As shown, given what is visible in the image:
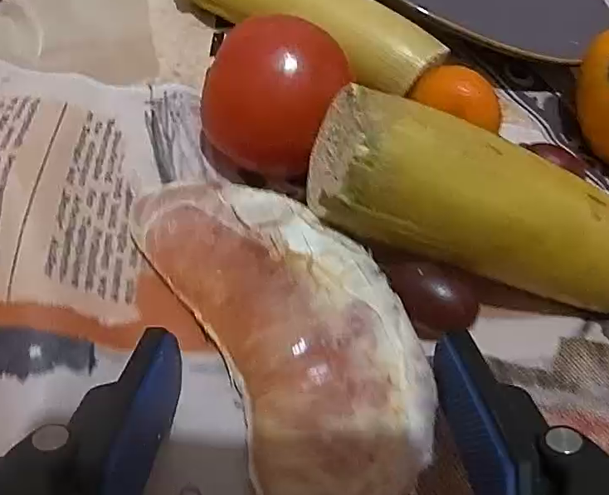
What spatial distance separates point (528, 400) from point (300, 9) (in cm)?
14.8

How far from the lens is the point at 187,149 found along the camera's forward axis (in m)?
0.16

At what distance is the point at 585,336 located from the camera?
5.69 inches

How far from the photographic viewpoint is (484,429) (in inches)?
3.22

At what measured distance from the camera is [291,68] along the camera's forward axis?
0.443 feet

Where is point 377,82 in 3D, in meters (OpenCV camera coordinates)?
(0.025, -0.057, 0.168)

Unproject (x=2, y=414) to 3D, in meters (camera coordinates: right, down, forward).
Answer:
(-0.073, 0.042, 0.105)

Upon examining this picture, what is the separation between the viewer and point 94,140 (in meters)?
0.15

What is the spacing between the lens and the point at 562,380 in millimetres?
133

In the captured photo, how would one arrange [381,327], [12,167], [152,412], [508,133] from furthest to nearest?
1. [508,133]
2. [12,167]
3. [381,327]
4. [152,412]

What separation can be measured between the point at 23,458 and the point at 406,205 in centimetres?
9.5

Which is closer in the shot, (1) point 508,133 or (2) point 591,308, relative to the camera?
(2) point 591,308

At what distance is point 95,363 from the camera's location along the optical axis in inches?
4.60

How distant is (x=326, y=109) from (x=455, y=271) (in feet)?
0.19

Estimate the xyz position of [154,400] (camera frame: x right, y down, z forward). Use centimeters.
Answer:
(-2.9, 3.0, 9.4)

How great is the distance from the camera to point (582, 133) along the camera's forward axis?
19.1 cm

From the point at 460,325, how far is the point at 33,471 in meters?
0.11

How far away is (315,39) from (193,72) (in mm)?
56

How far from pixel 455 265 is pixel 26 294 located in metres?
0.11

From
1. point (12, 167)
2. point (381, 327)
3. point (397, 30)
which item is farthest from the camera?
point (397, 30)

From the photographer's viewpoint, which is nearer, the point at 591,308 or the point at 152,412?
the point at 152,412

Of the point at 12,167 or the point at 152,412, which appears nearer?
the point at 152,412

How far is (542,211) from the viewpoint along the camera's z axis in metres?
0.12
